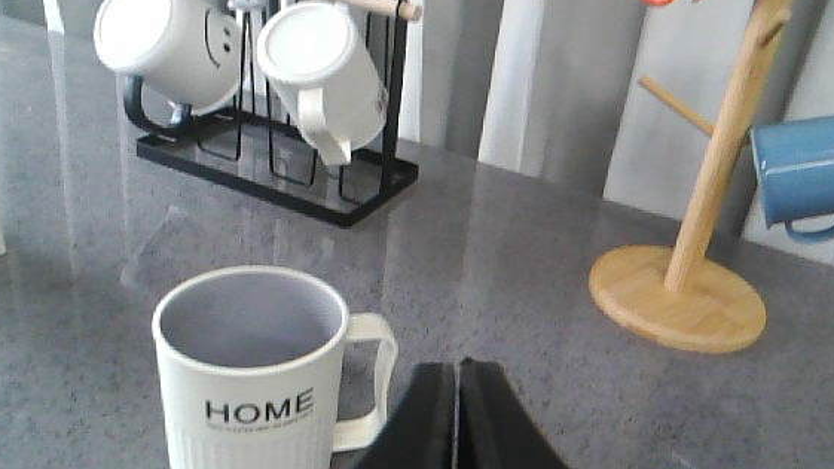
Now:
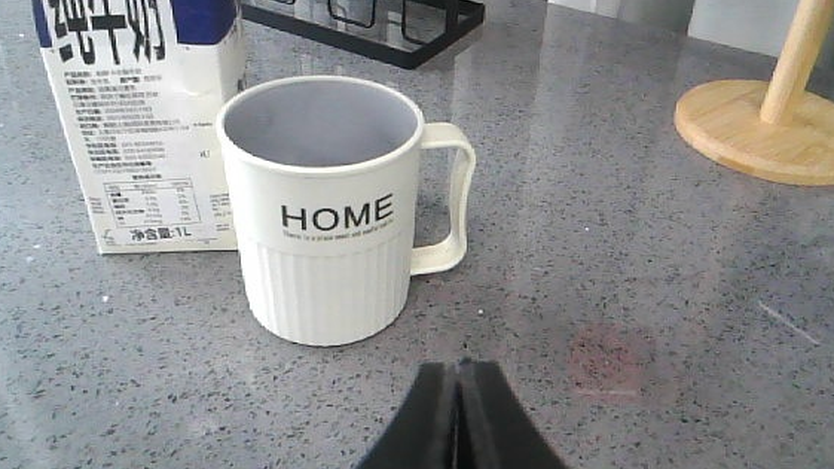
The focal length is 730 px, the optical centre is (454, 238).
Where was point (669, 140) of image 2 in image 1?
[584, 305]
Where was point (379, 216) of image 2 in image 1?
[300, 409]
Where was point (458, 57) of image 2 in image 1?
[391, 215]
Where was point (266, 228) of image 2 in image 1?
[191, 420]
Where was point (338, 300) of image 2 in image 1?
out of view
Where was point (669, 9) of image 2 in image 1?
[587, 172]
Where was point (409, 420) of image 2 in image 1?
on the gripper
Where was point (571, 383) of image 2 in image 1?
out of view
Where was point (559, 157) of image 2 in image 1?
[482, 321]
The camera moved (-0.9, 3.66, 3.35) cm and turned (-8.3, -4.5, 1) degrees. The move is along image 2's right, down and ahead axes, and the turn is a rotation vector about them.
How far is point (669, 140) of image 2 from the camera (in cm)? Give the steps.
In image 1: (584, 305)
Lens distortion: small
With the camera's turn undone = (584, 305) rotated by (8.3, 4.5, -1) degrees = (644, 196)
Parallax in y = 196 - 140 = 56 px
Pixels from centre = 196 - 238 = -42 px
Depth = (focal length · move down - pixels from centre · move ahead) / parallax = (730 · 3.66 - (-42) · 3.35) / 56 = (2671.8 - (-140.7)) / 56 = 2812.5 / 56 = 50.2 cm
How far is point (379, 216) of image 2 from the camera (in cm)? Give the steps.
In image 1: (300, 409)
Lens distortion: small
With the camera's turn undone = (300, 409) rotated by (8.3, 4.5, -1) degrees = (364, 301)
Parallax in y = 301 - 216 = 85 px
Pixels from centre = 301 - 238 = 63 px
Depth = (focal length · move down - pixels from centre · move ahead) / parallax = (730 · 3.66 - 63 · 3.35) / 85 = (2671.8 - 211.05) / 85 = 2460.75 / 85 = 28.9 cm
